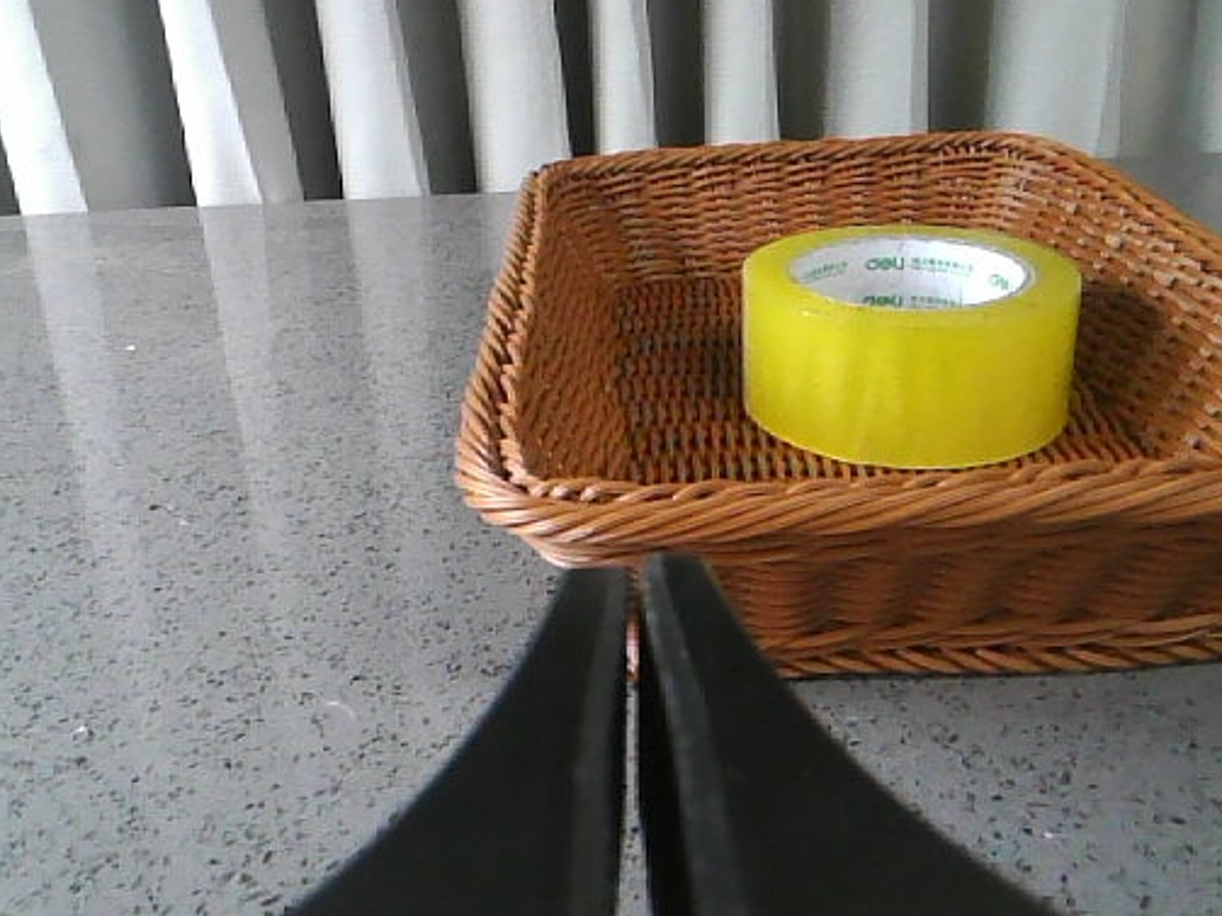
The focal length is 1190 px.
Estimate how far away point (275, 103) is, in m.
0.752
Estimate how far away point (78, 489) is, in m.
0.417
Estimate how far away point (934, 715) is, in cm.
28.8
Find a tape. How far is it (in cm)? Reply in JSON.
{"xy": [904, 343], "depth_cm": 35.9}
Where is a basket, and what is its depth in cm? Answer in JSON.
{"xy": [1033, 550], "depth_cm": 26.4}
